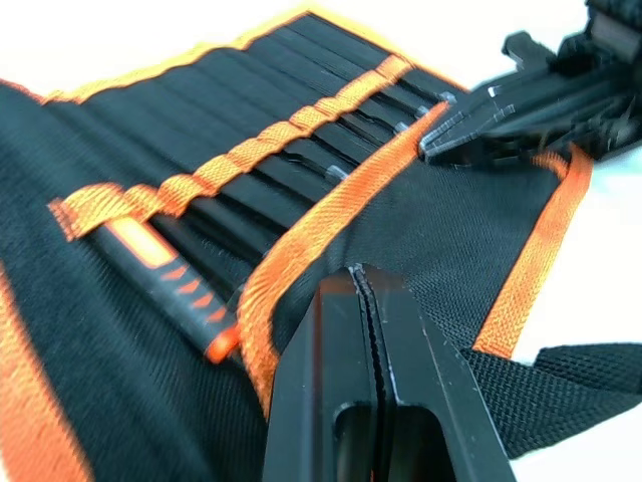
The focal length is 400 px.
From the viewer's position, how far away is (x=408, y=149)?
0.143 meters

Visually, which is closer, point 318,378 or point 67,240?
point 318,378

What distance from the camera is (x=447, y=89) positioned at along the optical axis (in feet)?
0.577

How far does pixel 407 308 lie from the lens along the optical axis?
0.073m

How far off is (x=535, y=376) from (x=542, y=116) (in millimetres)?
93

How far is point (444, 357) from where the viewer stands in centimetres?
6.4

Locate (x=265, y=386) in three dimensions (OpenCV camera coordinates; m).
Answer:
(-0.011, 0.029, 0.078)

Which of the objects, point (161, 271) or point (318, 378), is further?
point (161, 271)

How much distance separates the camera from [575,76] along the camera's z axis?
0.146 m

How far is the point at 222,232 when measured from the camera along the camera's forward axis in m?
0.109

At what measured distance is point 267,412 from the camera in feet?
0.246

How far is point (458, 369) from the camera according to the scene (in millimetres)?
62

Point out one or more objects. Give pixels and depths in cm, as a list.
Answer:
- black webbing strap (561,393): 8.7 cm

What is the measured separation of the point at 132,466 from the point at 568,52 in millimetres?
187

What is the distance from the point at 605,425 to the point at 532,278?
4.1cm

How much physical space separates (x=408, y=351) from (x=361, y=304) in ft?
0.041

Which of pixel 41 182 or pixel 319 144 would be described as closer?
pixel 41 182

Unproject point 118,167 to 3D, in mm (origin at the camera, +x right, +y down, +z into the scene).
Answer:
(-59, -21, 115)
